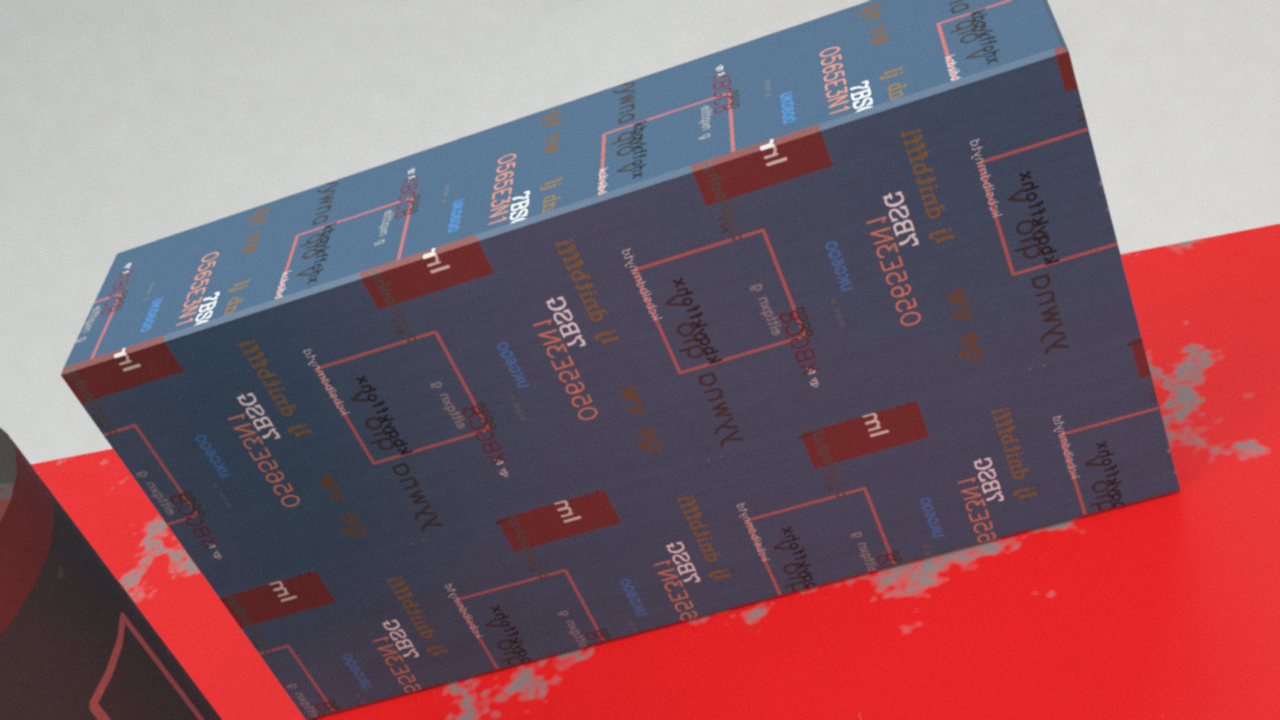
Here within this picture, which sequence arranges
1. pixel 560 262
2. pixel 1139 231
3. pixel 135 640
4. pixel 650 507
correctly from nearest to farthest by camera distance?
pixel 135 640 → pixel 560 262 → pixel 650 507 → pixel 1139 231

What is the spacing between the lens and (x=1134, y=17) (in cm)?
166.7

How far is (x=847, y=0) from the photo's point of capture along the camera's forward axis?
6.297 ft

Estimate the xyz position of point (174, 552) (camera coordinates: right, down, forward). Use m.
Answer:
(-0.109, 0.045, 0.408)

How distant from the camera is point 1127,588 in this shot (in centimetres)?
29.3

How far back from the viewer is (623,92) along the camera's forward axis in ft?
0.976

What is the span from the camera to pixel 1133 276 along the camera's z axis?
35.8 cm

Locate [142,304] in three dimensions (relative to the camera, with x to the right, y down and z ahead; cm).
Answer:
(-8.6, -1.0, 30.1)

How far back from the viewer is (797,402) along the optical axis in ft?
0.968

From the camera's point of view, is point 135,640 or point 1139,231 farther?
point 1139,231

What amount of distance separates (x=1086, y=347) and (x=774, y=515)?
0.204 ft

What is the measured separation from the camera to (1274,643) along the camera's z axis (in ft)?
0.898

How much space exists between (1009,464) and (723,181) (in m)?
0.076

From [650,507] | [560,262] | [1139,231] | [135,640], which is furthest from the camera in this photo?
[1139,231]

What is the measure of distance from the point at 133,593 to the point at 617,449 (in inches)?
6.10

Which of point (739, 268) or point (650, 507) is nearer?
point (739, 268)

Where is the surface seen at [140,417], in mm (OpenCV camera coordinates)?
(-86, 10, 298)

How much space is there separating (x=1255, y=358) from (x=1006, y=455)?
6.0 centimetres

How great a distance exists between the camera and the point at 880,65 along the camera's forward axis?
0.892 feet

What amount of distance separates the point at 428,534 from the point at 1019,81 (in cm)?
13.1

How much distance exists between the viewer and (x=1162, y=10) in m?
1.658

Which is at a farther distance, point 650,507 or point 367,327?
point 650,507

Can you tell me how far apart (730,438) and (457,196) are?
0.062 metres
